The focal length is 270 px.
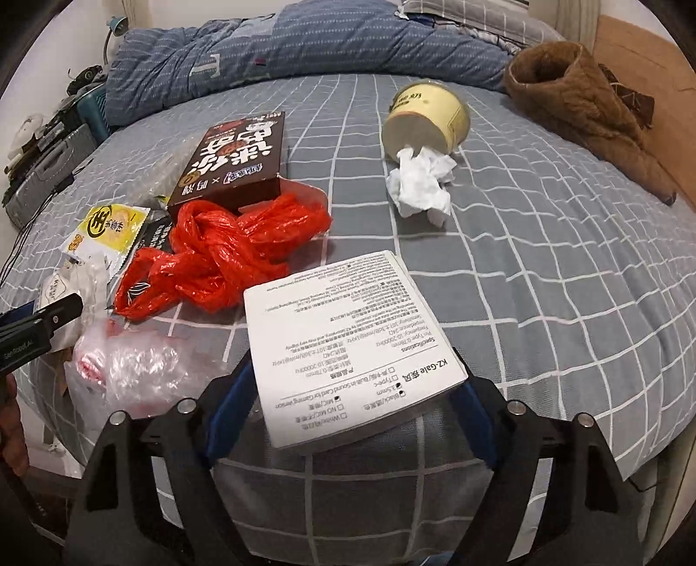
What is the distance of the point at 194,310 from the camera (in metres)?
0.150

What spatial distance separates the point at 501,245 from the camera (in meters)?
0.179

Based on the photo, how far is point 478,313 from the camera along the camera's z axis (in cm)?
14.3

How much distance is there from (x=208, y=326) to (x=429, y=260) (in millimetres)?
145

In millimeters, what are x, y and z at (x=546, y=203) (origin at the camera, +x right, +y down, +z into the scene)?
(201, -84, 219)

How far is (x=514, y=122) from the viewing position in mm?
392

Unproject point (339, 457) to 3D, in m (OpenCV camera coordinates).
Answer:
(-0.006, 0.076, 0.100)

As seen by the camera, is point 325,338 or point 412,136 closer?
point 325,338

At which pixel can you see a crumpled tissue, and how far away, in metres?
[422, 183], 0.173 metres

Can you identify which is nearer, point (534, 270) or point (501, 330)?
point (501, 330)

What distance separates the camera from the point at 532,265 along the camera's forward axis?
0.169 m

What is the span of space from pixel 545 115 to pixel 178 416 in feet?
2.293

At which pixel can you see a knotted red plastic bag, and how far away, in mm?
(226,252), 121 mm

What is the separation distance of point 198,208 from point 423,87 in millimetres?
224

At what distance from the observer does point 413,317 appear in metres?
0.099

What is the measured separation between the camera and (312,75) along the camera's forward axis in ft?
2.041

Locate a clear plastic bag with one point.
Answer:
(130,361)

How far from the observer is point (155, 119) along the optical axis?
1.855 ft

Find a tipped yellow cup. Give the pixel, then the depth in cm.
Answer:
(430,117), 18.8 cm

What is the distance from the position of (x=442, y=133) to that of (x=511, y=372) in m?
0.189

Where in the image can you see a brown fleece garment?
(578, 100)

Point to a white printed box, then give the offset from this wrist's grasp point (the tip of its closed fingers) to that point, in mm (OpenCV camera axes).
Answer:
(352, 343), offset (-2, -16, -37)

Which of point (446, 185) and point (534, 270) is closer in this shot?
point (534, 270)
